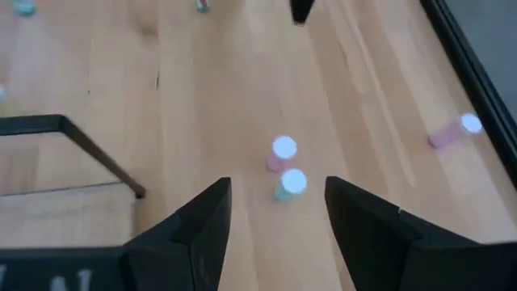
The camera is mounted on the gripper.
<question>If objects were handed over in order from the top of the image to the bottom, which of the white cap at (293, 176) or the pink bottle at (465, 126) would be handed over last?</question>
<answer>the white cap</answer>
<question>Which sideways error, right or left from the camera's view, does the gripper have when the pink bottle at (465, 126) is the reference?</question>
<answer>left</answer>
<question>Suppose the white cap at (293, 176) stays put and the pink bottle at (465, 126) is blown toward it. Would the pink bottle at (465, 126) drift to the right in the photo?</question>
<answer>no</answer>
